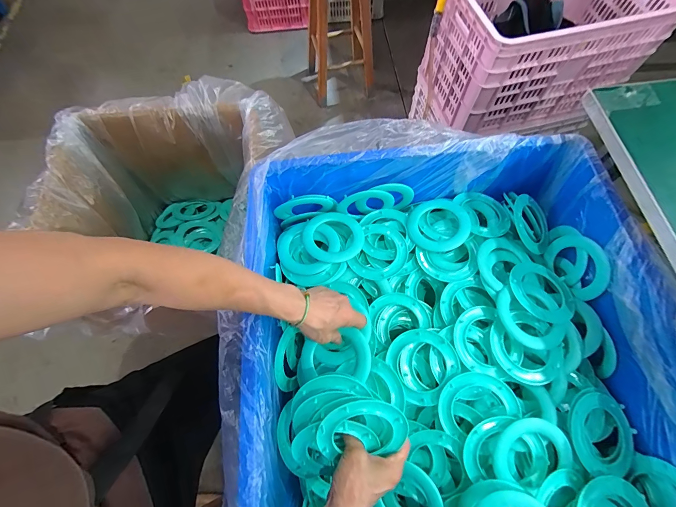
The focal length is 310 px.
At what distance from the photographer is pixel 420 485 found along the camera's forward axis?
0.439 metres

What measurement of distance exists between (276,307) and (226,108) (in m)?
0.444

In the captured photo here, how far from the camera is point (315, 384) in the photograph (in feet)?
1.290

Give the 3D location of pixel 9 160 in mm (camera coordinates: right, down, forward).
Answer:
(-1356, -384, 1291)

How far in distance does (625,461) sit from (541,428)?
13.0 centimetres

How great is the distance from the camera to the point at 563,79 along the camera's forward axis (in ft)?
2.763

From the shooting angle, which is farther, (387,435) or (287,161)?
(287,161)

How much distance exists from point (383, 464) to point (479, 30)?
91.8 cm

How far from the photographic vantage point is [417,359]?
1.623 ft

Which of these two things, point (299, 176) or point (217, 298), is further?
point (299, 176)

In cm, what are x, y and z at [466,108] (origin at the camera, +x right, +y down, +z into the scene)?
(36.1, -40.4, 87.6)

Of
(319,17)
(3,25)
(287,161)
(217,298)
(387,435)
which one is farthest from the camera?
(3,25)

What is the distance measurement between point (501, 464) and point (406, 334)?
0.686ft

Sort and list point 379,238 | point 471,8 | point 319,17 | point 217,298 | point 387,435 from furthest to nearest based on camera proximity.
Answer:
1. point 319,17
2. point 471,8
3. point 379,238
4. point 387,435
5. point 217,298

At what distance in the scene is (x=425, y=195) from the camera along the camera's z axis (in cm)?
59.7

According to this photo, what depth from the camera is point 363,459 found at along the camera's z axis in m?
0.363

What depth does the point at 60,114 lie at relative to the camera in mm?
591

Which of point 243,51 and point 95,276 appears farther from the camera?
point 243,51

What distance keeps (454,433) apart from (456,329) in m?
0.146

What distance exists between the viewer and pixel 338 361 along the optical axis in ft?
1.540

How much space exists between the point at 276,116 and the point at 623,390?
742 millimetres

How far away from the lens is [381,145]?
0.503 m

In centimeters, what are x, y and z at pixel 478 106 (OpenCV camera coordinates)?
(38.7, -40.5, 86.3)
